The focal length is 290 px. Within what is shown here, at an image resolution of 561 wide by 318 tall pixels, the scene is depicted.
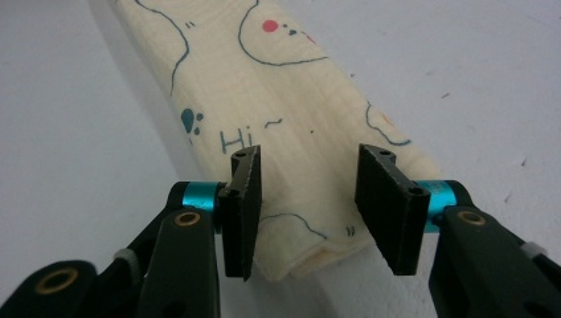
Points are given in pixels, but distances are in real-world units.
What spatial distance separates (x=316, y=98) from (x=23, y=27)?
203 mm

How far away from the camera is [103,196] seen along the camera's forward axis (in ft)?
0.405

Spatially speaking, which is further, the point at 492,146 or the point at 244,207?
the point at 492,146

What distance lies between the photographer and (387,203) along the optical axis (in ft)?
0.242

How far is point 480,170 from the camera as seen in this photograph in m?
0.116

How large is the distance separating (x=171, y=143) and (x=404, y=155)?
0.099 m

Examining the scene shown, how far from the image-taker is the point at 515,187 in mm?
111

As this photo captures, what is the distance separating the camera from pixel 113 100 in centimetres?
14.9

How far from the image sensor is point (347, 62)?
0.148 m

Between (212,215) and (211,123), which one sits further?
(211,123)

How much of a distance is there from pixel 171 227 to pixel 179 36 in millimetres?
123

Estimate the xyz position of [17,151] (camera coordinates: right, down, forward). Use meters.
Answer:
(-0.128, -0.003, 0.139)

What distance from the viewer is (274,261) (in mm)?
91

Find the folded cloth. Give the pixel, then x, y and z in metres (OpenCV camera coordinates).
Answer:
(265, 100), at (-0.006, -0.026, 0.126)

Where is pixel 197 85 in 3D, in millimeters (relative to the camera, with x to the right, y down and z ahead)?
(-38, -33, 131)

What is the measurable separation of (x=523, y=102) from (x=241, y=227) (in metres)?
0.140

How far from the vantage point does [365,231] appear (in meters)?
0.092

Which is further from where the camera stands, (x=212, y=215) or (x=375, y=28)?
(x=375, y=28)
